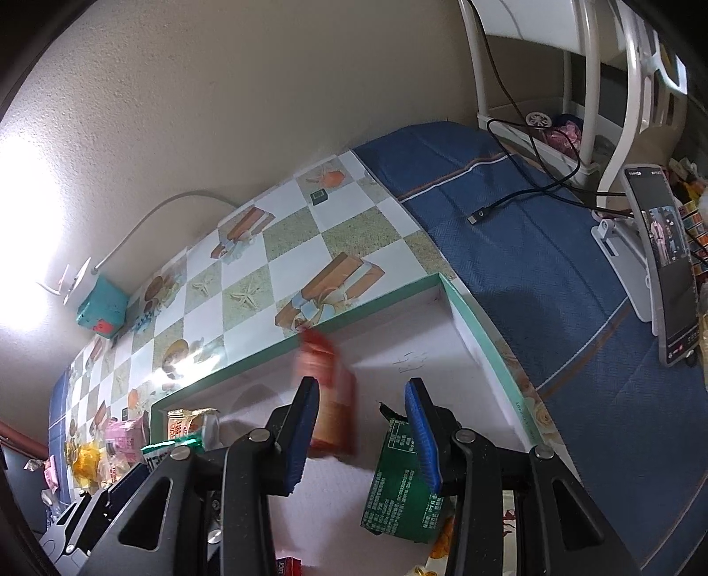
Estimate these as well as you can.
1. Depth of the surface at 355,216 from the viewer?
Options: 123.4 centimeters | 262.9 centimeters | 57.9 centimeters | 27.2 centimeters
27.2 centimeters
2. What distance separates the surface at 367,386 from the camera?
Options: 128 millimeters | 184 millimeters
184 millimeters
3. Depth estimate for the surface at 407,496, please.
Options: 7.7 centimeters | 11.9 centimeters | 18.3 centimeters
11.9 centimeters
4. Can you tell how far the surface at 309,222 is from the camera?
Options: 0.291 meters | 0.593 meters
0.291 meters
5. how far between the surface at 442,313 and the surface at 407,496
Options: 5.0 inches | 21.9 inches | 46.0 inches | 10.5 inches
5.0 inches
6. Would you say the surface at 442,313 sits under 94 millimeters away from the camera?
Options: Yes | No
No
